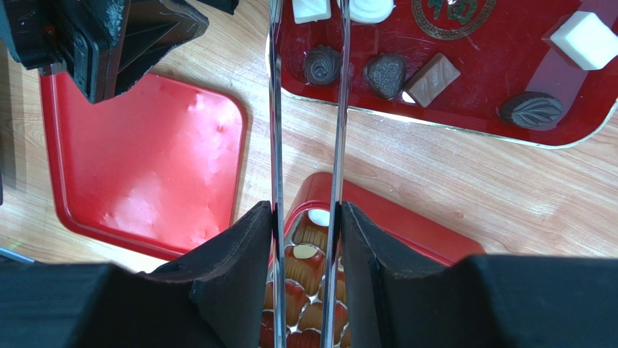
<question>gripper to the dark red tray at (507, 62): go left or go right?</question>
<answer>right</answer>
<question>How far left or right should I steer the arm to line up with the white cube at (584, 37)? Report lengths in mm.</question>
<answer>right 178</answer>
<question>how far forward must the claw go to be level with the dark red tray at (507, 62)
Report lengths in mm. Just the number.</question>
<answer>119</answer>
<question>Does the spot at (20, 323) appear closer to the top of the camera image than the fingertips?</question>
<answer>no</answer>
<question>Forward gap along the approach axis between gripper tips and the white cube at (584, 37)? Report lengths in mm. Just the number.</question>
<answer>109</answer>
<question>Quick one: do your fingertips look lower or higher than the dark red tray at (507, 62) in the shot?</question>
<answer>lower</answer>
